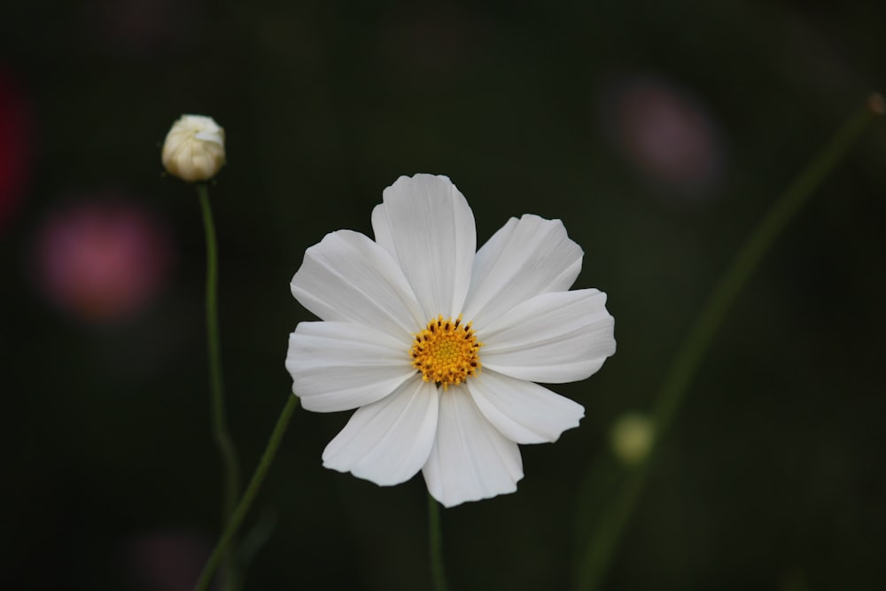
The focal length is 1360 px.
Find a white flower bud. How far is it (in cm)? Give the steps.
Location: (194, 148)
Endpoints: (184, 180), (204, 116)
Size in the image = √((204 − 184)² + (180 − 116)²) = 67 px
Actual size ≈ 1.4 cm
Distance from the camera = focal length × actual size ÷ size in the image = 1360 × 1.4 ÷ 67 = 28.4 cm
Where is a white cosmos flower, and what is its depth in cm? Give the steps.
Location: (443, 342)
Endpoints: (291, 374), (605, 307)
Size in the image = √((605 − 291)² + (374 − 307)²) = 321 px
Actual size ≈ 6.6 cm
Distance from the camera = focal length × actual size ÷ size in the image = 1360 × 6.6 ÷ 321 = 28.0 cm
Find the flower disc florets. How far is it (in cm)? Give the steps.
Location: (446, 352)
Endpoints: (415, 368), (476, 336)
Size in the image = √((476 − 415)² + (368 − 336)²) = 69 px
Actual size ≈ 1.4 cm
Distance from the camera = focal length × actual size ÷ size in the image = 1360 × 1.4 ÷ 69 = 27.6 cm
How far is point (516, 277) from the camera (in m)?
0.28
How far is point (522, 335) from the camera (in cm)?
28.4
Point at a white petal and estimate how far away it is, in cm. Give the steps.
Location: (429, 240)
Endpoints: (409, 178), (452, 314)
Size in the image = √((452 − 409)² + (314 − 178)²) = 143 px
Actual size ≈ 2.9 cm
Distance from the camera = focal length × actual size ÷ size in the image = 1360 × 2.9 ÷ 143 = 27.6 cm
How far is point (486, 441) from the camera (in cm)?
27.6
